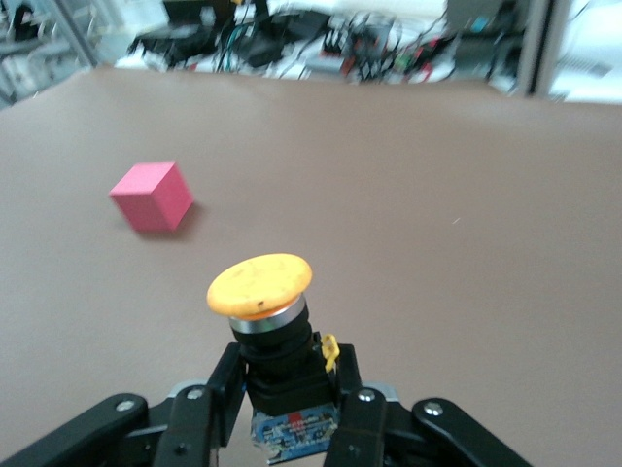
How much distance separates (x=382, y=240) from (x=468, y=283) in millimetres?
92

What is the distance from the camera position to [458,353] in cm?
27.8

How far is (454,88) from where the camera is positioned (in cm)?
58.5

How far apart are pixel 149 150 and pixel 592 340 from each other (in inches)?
24.89

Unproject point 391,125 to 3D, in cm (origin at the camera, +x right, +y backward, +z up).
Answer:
(11.0, -53.6, 15.9)

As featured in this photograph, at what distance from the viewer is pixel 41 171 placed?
641 mm

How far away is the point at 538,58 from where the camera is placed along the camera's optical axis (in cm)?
46.2

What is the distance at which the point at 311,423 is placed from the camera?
14.1cm

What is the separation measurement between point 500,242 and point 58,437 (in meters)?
0.349

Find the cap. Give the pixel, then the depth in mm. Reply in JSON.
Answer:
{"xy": [261, 286], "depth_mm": 127}

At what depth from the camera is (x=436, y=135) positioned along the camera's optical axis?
496 mm

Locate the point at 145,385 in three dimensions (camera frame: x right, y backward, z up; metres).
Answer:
(-0.138, -0.306, -0.121)

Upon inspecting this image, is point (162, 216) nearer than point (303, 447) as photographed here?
No

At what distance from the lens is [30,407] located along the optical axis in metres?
0.310

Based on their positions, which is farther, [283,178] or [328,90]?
[328,90]

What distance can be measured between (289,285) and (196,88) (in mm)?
796

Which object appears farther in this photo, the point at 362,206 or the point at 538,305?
the point at 362,206

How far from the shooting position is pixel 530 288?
0.306 meters
